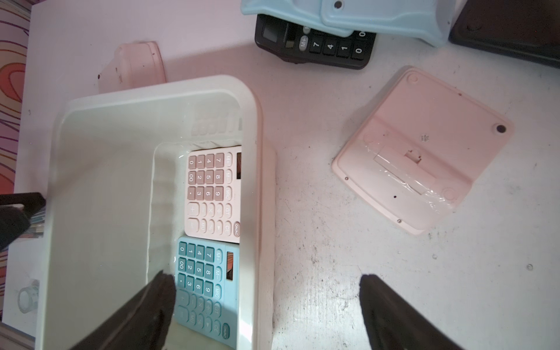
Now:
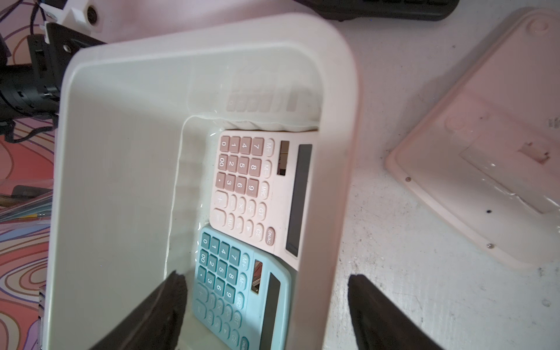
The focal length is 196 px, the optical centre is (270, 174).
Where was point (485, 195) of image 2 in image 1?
[391, 185]
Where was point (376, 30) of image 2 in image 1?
[321, 72]
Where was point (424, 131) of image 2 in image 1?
[352, 143]
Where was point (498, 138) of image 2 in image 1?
[394, 148]
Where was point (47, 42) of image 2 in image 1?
moved
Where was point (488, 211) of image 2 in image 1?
[394, 196]
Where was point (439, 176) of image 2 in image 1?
[364, 174]
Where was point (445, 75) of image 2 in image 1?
[366, 106]
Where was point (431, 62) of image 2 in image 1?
[357, 96]
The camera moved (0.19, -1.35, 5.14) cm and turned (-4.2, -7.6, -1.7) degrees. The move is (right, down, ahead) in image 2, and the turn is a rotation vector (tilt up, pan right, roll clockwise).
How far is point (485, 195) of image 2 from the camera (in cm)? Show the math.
Same point in image 1: (391, 185)
Lens distortion: small
Corrected for the turn = (391, 185) rotated by (4.2, 7.6, 1.7) degrees = (430, 175)
Shift in x = 430 - 485 = -55 px
Pixels from centre = 430 - 270 = 160 px
Depth = (focal length * move right - pixels from centre * move ahead) / shift = (196 * 0.19 - 160 * 5.14) / (-55) = (37.24 - 822.4) / (-55) = -785.16 / (-55) = 14.3 cm
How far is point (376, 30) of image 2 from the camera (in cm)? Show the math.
Same point in image 1: (321, 72)
Lens distortion: small, but non-square pixels can throw off triangulation
Depth ≈ 19.1 cm
